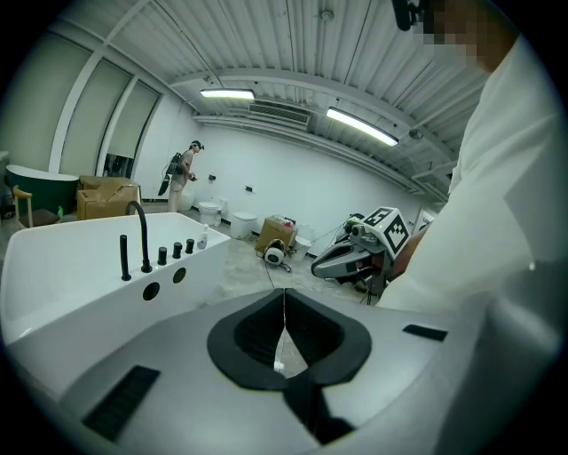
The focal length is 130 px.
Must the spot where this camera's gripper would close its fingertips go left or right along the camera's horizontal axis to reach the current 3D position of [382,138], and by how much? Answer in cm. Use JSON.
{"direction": "right", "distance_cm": 152.8}

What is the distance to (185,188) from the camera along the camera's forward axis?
306.6cm

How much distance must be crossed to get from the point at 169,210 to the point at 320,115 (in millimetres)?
3465

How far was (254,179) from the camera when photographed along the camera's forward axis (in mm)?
3156

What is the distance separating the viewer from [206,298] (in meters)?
1.038

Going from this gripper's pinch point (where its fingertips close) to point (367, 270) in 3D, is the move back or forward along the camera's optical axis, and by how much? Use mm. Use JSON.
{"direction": "forward", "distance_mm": 111}

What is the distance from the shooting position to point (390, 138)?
57.34 inches

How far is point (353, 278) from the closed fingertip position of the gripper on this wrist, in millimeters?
185

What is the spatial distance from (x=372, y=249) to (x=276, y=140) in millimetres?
3536

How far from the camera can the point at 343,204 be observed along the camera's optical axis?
9.853 ft

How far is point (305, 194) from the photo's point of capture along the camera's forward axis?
306.9 cm

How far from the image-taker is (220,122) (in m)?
2.785

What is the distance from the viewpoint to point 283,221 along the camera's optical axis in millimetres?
2700

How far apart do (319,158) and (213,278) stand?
315.6 cm

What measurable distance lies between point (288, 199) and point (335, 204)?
1122mm

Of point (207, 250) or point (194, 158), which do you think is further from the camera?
point (194, 158)

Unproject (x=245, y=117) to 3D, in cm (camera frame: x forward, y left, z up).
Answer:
(263.8, 89.9, 261.0)

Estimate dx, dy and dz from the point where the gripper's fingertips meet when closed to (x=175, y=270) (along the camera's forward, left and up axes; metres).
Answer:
(0.485, 0.592, -0.186)

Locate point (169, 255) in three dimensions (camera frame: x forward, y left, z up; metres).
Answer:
(0.598, 0.624, -0.159)

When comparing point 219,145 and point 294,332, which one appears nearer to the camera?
point 294,332

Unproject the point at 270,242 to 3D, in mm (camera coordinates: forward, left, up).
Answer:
(2465, 236, -291)

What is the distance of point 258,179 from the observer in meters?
3.147

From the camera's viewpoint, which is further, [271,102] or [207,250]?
[271,102]

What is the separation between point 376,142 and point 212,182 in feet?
13.130

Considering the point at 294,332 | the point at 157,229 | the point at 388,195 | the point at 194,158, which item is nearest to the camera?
the point at 294,332

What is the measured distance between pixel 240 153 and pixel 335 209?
2.761m

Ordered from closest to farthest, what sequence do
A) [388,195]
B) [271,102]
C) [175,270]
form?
[175,270]
[271,102]
[388,195]
